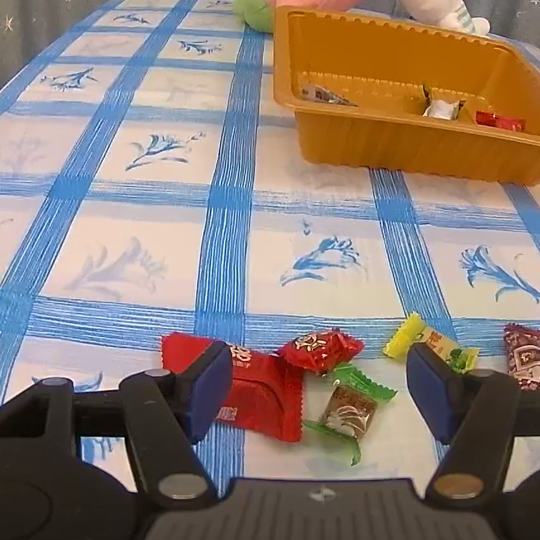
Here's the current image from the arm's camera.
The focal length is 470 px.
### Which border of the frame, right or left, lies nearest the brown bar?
right

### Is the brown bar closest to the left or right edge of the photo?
right

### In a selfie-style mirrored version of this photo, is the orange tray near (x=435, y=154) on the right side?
no

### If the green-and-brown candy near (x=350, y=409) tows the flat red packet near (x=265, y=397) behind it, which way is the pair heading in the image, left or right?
right

